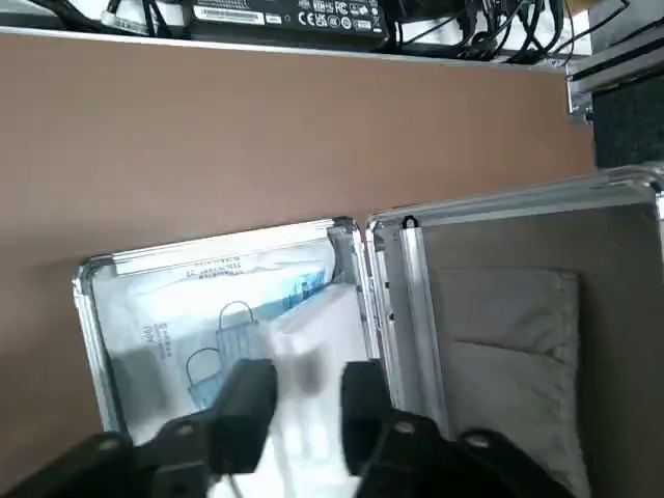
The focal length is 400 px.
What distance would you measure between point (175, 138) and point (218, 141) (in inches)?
1.33

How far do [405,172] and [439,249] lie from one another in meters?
0.190

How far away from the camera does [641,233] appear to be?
0.153 meters

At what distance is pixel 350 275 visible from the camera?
27.1 cm

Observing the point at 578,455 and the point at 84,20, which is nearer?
the point at 578,455

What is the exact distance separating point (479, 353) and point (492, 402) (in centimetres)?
2.8

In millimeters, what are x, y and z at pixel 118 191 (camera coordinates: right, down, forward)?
(-165, -47, 303)

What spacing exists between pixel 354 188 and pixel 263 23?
16.3 cm

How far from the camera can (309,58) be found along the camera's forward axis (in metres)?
0.377

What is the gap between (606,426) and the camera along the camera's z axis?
0.173 m

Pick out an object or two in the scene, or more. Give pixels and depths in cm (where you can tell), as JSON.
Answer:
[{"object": "triangular bandage", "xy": [323, 336]}, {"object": "medical kit lid", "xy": [518, 301], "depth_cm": 20.7}]

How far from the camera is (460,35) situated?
45.3cm

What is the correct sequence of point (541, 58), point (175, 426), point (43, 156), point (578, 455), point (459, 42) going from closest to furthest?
point (175, 426)
point (578, 455)
point (43, 156)
point (459, 42)
point (541, 58)

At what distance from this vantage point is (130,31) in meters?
0.315

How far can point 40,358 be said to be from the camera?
27.9cm

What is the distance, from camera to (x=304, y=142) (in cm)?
37.3

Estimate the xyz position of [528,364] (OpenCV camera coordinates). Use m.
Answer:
(0.097, 0.056, 0.201)

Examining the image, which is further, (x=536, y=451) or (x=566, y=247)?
(x=536, y=451)
